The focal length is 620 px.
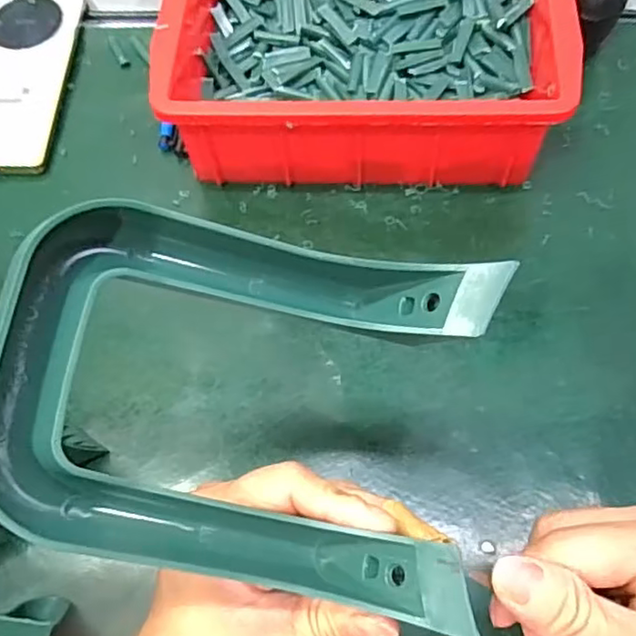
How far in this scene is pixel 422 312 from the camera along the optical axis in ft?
0.768

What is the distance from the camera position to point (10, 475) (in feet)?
0.618

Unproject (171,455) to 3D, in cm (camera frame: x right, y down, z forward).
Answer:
(-8.2, 7.7, 34.1)

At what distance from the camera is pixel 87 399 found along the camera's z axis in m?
0.357

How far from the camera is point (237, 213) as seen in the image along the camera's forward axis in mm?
413

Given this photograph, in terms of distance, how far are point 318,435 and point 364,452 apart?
2.8cm

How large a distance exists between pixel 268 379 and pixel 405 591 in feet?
0.587

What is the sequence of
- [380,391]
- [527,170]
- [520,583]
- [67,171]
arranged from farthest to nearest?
[67,171] → [527,170] → [380,391] → [520,583]

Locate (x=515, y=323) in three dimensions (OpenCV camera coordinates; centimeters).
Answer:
(11.6, 0.4, 36.0)

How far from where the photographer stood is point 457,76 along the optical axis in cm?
42.3

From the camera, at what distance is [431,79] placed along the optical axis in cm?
42.5

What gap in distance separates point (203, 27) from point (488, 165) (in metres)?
0.226

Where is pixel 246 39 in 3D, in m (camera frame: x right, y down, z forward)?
(-0.051, -0.196, 0.453)

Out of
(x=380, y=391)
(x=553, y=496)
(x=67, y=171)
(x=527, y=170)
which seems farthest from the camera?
(x=67, y=171)

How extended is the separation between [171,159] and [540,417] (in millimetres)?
296

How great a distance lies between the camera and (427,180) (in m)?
0.408

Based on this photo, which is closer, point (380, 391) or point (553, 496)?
point (553, 496)

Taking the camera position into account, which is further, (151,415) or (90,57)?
(90,57)

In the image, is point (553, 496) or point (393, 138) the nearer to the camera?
point (553, 496)

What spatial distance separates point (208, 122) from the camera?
0.375 metres

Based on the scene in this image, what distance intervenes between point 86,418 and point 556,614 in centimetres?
26.8

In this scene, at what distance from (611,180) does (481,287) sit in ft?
0.793

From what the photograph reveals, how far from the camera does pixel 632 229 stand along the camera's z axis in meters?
0.390
